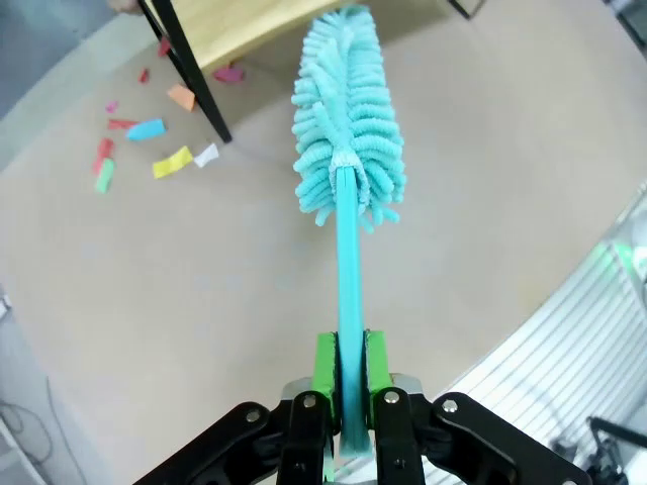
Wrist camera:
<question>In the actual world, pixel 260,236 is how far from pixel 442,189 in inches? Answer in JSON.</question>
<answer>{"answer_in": 9}</answer>
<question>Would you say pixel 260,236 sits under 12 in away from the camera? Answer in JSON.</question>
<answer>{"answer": false}</answer>
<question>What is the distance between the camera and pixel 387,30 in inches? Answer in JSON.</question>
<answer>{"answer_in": 17}</answer>
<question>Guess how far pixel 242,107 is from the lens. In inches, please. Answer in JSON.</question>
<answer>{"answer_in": 16}</answer>
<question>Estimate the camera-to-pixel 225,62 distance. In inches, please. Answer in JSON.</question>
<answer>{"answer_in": 10}</answer>
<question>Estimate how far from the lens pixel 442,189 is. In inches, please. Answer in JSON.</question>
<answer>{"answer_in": 17}</answer>
